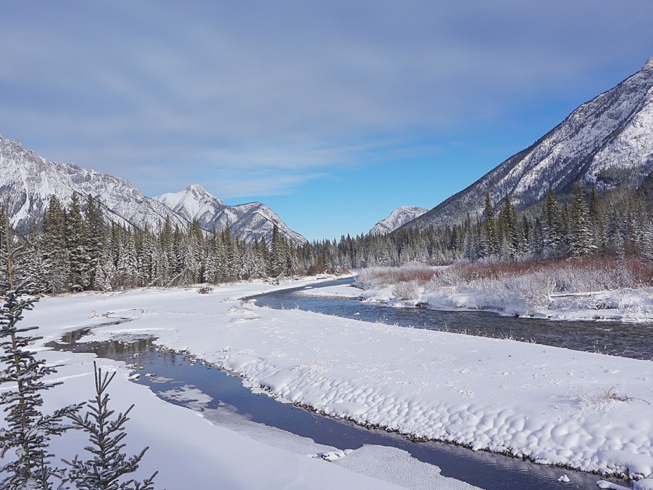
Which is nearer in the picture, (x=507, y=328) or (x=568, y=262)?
(x=507, y=328)

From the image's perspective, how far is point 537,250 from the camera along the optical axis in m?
76.9

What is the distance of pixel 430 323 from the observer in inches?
1166

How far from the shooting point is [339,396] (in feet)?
46.3

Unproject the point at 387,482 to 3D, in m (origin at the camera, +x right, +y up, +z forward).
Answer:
(1.26, -4.93, 8.49)

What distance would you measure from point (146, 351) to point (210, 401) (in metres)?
10.6

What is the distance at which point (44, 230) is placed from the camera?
61.1 m

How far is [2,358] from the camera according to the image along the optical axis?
13.8ft

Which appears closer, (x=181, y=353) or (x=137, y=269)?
(x=181, y=353)

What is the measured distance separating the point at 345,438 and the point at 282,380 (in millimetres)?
5572

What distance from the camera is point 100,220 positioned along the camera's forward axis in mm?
70610

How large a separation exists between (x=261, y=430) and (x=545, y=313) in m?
25.8

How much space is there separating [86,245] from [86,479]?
226 ft

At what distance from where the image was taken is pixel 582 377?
42.5ft

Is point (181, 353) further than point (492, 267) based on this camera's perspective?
No

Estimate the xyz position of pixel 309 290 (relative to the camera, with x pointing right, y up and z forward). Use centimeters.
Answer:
(-301, -771, 6805)

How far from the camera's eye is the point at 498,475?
9202 mm

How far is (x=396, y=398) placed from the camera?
13.2 m

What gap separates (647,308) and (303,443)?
27188 mm

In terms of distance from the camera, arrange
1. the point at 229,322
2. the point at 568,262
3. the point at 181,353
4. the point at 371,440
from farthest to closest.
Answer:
the point at 568,262
the point at 229,322
the point at 181,353
the point at 371,440

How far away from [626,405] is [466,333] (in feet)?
40.7

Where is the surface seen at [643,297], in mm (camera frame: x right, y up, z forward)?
(21854, -3595, 28559)

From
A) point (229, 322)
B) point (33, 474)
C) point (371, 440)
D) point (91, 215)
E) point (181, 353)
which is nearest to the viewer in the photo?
point (33, 474)
